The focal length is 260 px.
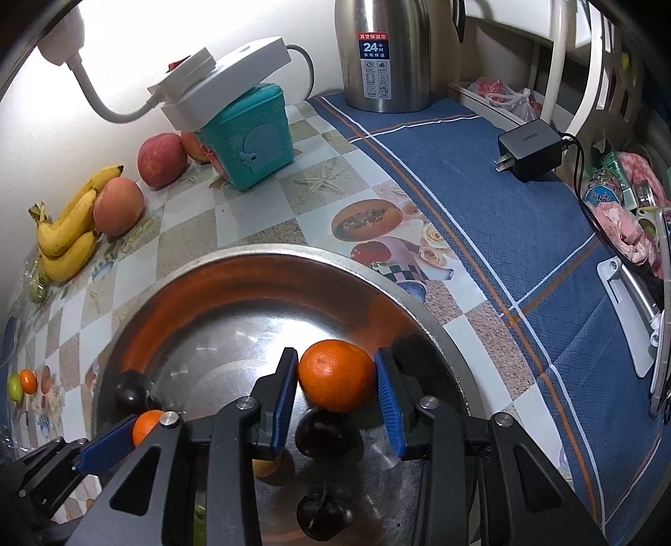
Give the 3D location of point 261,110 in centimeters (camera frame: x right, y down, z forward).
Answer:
(-5.9, -14.6, 16.7)

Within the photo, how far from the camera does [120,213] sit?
20.8 centimetres

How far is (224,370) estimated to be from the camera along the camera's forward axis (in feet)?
0.468

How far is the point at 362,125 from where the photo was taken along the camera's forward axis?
25.9 centimetres

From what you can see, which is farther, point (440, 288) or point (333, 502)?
point (440, 288)

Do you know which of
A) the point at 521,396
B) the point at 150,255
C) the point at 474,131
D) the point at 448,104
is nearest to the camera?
the point at 521,396

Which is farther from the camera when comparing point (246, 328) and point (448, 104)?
point (448, 104)

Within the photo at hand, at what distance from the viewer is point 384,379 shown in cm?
9.5

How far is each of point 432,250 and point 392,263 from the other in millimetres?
30

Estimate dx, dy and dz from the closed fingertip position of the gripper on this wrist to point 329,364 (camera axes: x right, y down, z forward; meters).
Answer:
(-0.003, -0.006, -0.028)

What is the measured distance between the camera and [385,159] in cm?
21.6

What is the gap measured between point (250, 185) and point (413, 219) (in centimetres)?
15.0

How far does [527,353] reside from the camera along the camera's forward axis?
0.120 meters

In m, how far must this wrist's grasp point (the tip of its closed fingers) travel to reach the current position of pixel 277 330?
0.041

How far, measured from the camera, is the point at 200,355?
14.8 cm

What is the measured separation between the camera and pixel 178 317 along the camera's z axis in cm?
14.8

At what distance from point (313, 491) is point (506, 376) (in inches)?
4.85

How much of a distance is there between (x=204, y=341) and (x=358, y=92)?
0.338 meters

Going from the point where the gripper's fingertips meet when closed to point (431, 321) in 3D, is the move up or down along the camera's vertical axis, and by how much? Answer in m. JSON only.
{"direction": "up", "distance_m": 0.022}

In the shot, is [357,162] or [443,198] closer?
[443,198]

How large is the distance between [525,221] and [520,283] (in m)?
0.066

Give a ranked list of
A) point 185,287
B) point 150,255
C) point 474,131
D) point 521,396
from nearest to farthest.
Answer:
point 521,396, point 185,287, point 150,255, point 474,131

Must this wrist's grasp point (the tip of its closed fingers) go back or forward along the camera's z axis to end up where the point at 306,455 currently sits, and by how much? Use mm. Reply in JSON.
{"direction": "back", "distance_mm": 24}

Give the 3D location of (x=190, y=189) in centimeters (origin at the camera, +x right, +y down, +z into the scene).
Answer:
(-16.3, -11.3, 24.4)

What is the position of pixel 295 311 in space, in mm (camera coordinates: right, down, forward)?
(-22, 13, 148)

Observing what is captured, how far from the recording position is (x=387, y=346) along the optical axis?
12.4cm

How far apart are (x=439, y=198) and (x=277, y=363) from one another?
170 millimetres
